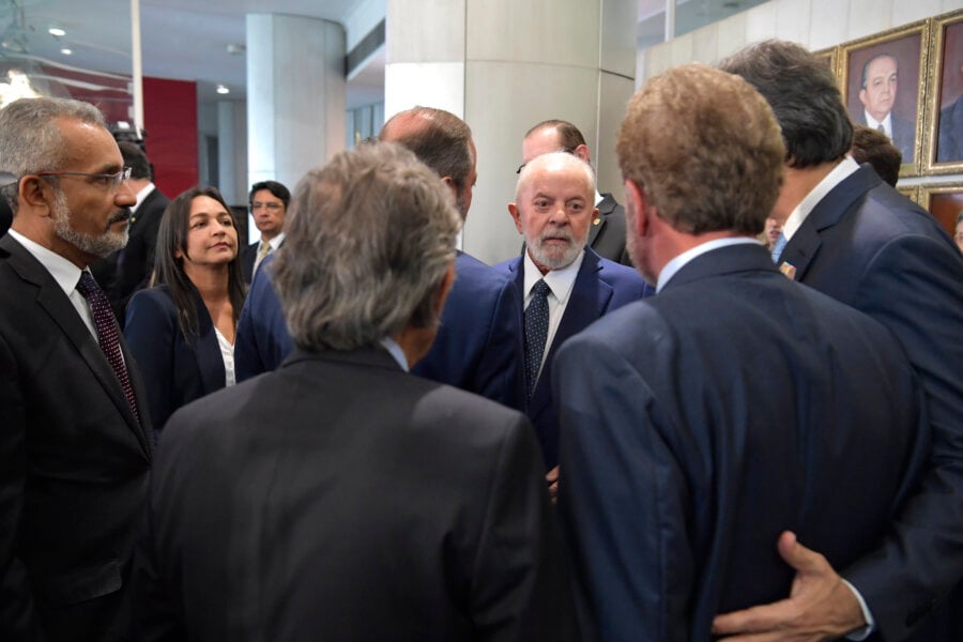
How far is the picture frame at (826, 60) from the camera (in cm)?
509.0
